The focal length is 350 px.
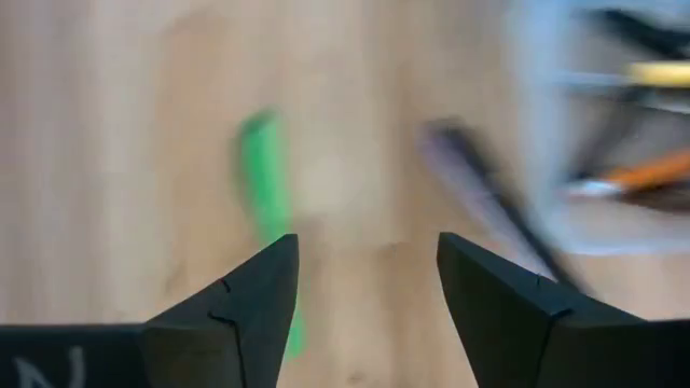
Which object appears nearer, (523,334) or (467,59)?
(523,334)

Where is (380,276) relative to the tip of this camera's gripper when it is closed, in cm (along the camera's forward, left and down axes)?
(8.3, -0.9, 2.7)

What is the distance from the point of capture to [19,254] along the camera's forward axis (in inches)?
8.29

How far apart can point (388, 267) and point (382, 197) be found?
38 millimetres

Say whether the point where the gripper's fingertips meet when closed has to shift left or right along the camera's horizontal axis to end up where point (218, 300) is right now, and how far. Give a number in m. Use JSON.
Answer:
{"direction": "left", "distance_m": 0.034}

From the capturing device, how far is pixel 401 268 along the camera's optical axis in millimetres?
191

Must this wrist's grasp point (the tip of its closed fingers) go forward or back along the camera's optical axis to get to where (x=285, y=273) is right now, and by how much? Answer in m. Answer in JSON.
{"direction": "back", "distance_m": 0.024}

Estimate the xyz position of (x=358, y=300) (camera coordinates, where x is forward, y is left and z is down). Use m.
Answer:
(0.193, -0.008, 0.059)

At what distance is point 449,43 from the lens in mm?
191

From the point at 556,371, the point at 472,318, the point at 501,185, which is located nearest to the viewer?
the point at 556,371

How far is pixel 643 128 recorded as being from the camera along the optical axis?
18.0cm

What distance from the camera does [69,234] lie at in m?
0.208

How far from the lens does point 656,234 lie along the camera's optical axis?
0.179 metres

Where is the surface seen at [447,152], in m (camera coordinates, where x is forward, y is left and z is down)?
(0.187, -0.055, -0.022)

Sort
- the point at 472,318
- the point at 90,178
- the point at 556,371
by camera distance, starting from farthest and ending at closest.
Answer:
the point at 90,178
the point at 472,318
the point at 556,371

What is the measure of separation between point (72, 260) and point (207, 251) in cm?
8.5

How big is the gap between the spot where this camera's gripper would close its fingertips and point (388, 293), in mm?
91

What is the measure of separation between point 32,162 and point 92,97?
2.13 inches

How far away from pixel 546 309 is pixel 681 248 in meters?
0.180

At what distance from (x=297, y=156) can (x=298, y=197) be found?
0.075 feet

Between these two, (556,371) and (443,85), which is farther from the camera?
(443,85)

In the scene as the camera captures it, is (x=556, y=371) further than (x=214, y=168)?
No

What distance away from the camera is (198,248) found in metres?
0.201

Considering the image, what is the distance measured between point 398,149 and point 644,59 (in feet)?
0.428

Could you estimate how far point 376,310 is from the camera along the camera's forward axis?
0.629 feet

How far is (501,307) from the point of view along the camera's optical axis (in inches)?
2.89

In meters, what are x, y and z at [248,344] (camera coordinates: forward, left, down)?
(0.062, 0.017, 0.027)
